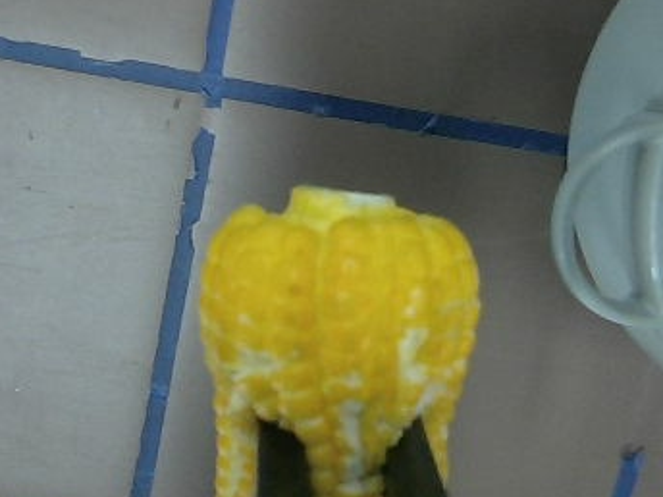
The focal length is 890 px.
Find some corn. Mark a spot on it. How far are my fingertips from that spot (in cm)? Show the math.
Where the fingertips would meet: pixel (336, 468), depth: about 16.0 cm
Corn: pixel (342, 307), depth: about 13.7 cm
Forward = object depth - fingertip depth = 13.7 - 16.0 = -2.3 cm
Right of the fingertips: about -0.1 cm
Down from the fingertips: about -3.3 cm
Distance = sqrt(forward^2 + right^2 + down^2) = sqrt((-2.3)^2 + (-0.1)^2 + (-3.3)^2) = 4.0 cm
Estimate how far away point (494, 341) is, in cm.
43.5
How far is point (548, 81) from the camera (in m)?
0.410
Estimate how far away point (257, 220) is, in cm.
15.2
